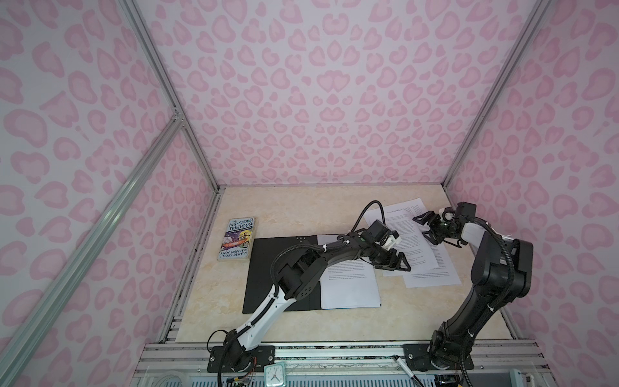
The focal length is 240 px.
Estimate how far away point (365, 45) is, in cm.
81.0
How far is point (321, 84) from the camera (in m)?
0.905
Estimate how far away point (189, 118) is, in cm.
98.5
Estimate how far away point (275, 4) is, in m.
0.730
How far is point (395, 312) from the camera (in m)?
0.846
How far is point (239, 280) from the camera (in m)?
0.918
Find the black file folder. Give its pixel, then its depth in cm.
(263, 247), 103.7 cm
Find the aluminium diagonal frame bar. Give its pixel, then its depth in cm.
(96, 236), 57.8 cm
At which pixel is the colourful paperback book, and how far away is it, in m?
(236, 245), 0.987 m
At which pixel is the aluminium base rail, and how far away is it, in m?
(172, 358), 0.763 m
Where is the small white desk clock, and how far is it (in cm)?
(274, 375), 69.8 cm
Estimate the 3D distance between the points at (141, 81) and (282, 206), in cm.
68.2
